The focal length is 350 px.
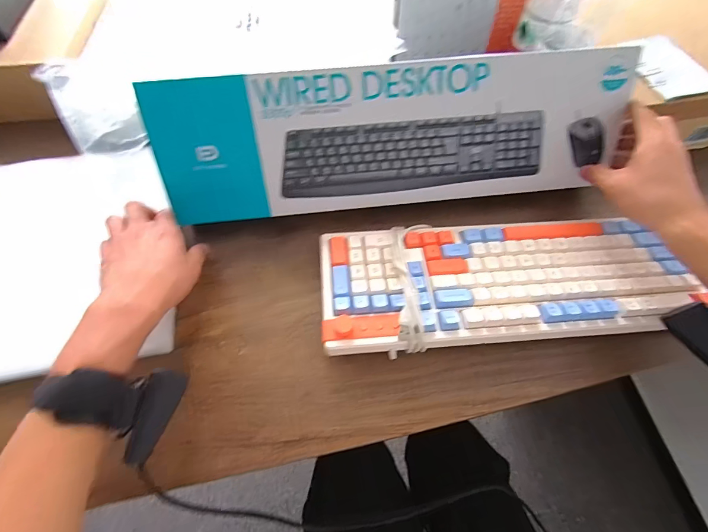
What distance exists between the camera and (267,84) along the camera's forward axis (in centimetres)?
35.3

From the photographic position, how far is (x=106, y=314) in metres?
0.270

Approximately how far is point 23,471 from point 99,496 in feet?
0.279

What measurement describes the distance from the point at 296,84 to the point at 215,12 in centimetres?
37.8

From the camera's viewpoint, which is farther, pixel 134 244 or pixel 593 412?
pixel 593 412

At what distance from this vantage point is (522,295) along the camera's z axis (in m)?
0.360

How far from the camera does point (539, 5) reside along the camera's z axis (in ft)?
1.483

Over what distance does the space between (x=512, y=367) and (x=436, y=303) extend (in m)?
0.100

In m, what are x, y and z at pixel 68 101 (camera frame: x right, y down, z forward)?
(-0.372, -0.214, 0.456)

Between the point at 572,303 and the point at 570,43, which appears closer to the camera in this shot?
the point at 572,303

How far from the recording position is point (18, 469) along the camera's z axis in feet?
0.694

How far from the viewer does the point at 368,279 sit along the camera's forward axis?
14.57 inches

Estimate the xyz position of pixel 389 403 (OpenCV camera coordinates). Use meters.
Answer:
(0.035, 0.135, 0.344)

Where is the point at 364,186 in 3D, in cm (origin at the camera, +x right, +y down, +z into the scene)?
(1.2, -9.5, 41.6)

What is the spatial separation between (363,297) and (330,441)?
0.139 m

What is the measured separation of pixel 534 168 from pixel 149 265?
432mm

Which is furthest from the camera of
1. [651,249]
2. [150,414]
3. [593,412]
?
[593,412]

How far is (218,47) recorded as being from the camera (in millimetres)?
552

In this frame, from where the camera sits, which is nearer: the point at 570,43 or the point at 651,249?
the point at 651,249

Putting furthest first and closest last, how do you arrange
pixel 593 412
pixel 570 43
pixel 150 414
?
pixel 593 412 → pixel 570 43 → pixel 150 414

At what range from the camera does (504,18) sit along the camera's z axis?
500 mm

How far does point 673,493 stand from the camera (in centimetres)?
94.8

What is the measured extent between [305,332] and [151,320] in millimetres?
144
